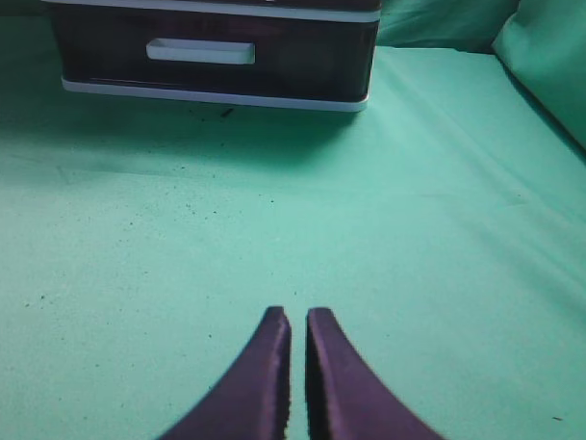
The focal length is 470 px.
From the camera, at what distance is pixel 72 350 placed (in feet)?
0.910

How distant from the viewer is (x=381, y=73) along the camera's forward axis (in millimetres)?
559

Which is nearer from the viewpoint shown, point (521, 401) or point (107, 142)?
point (521, 401)

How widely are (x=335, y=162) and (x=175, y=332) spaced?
0.209 meters

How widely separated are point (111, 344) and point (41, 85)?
362 mm

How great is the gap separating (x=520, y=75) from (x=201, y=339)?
478 millimetres

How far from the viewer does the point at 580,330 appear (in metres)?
0.296

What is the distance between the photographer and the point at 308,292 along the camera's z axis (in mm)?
314

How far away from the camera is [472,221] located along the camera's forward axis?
368 mm

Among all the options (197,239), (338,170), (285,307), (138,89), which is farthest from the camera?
(138,89)

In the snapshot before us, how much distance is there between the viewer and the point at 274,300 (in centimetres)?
30.8

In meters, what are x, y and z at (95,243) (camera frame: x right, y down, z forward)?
(-0.140, 0.016, 0.340)

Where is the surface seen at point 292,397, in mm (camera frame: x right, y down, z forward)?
(0, 96, 261)

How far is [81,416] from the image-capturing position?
251mm

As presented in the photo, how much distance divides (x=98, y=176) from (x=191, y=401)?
0.220 meters

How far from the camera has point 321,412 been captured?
0.271ft

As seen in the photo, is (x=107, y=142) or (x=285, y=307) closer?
(x=285, y=307)

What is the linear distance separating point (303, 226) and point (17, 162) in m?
0.254

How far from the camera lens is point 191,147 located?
1.419 feet

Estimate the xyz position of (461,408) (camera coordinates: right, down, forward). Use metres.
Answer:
(0.091, 0.101, 0.259)

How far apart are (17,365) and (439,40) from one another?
0.599 meters

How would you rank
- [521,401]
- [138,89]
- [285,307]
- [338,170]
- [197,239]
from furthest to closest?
[138,89] → [338,170] → [197,239] → [285,307] → [521,401]

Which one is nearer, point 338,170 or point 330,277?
point 330,277
